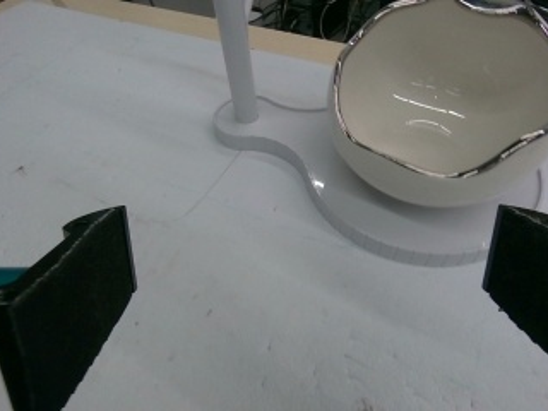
The straight-line distance between the upright white post at x=237, y=59 and the spot at pixel x=285, y=259 is 15.1 centimetres.
Of the spot at pixel x=545, y=324 and the upright white post at x=237, y=59, the one sitting further away is the upright white post at x=237, y=59.
Relative to the spot at pixel x=478, y=358, the spot at pixel x=112, y=161 is further back by 11.2 centimetres.
Of the pair the spot at pixel x=225, y=28 and the spot at pixel x=507, y=346, the one farther out is the spot at pixel x=225, y=28.
In this photo, of the spot at pixel x=285, y=259 and the spot at pixel x=65, y=189, the one closer to the camera is the spot at pixel x=285, y=259.
